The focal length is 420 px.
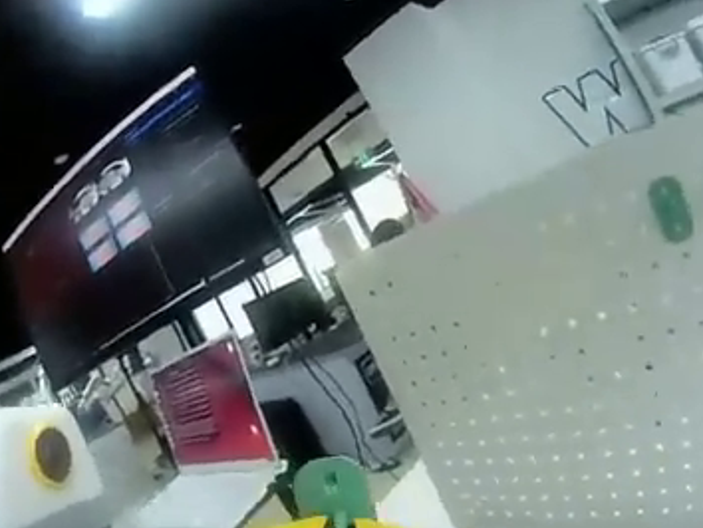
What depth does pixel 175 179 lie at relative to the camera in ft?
1.99

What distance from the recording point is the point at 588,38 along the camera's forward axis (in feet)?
6.77

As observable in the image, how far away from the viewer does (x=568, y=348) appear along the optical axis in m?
0.30

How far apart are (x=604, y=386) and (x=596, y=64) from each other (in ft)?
8.65

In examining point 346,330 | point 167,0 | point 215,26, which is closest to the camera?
point 167,0

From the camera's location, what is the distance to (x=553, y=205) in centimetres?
28.2

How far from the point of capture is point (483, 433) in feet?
1.24

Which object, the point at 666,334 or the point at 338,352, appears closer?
the point at 666,334

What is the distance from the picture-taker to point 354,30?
271.4cm

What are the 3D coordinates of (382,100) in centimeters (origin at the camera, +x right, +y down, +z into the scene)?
(22.9, -120.2, 291.0)

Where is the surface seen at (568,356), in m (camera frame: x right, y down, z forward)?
(0.177, 0.069, 0.303)

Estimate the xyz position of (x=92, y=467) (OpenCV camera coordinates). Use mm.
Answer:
(-115, 86, 143)

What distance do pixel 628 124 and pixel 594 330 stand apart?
254.0 cm

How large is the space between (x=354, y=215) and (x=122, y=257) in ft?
12.31

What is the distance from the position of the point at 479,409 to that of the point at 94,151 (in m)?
0.72

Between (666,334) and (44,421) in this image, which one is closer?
(44,421)

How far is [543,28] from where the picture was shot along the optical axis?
7.266 ft

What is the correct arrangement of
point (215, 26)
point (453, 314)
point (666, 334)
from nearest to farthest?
point (666, 334) < point (453, 314) < point (215, 26)

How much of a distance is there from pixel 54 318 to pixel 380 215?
3.63 metres

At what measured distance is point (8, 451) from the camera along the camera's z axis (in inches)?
3.98

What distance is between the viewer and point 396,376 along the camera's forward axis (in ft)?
1.42

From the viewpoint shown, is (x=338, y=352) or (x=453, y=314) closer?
(x=453, y=314)

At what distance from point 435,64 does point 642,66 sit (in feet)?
4.78
